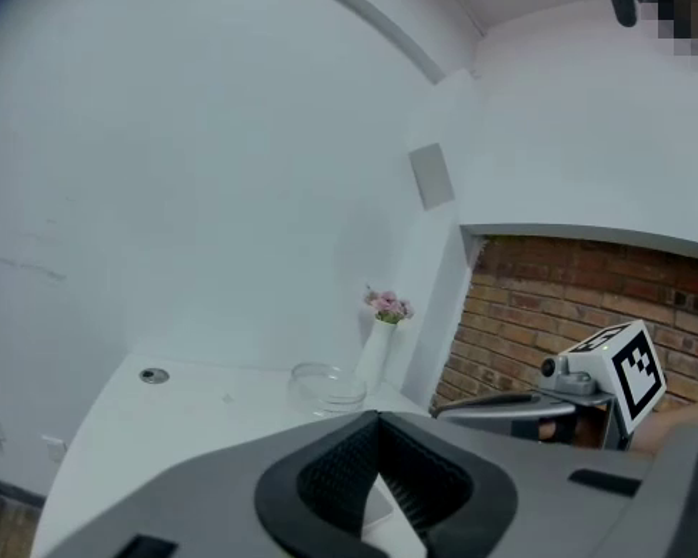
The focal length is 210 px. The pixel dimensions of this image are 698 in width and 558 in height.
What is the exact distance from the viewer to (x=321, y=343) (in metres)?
0.67

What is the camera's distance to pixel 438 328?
0.74m

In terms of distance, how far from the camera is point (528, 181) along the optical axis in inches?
21.34

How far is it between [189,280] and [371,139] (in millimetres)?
690

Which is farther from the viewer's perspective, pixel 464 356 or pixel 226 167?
pixel 464 356

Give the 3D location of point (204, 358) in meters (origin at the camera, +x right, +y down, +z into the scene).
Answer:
(-0.389, 0.198, 0.502)

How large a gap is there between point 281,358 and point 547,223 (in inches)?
34.85

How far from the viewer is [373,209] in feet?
2.35

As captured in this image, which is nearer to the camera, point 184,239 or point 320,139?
point 184,239

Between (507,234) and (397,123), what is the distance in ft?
1.94

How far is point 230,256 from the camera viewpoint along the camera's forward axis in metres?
0.53

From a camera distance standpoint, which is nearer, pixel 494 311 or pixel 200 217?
pixel 200 217

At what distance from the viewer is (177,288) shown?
1.525 feet

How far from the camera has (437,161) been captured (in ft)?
2.24

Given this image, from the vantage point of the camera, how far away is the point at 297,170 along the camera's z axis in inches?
23.08

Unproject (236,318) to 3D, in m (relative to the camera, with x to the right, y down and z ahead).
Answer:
(-0.301, 0.099, 0.542)

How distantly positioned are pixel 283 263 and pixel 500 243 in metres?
0.78
